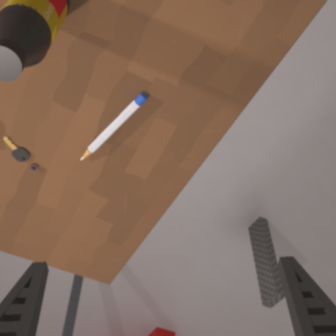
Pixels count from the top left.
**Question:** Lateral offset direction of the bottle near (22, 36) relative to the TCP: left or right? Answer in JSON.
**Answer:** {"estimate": "left"}

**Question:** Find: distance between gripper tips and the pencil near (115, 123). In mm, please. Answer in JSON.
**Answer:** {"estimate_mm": 417}

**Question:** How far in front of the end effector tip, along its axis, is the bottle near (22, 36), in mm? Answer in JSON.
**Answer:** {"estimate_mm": 252}

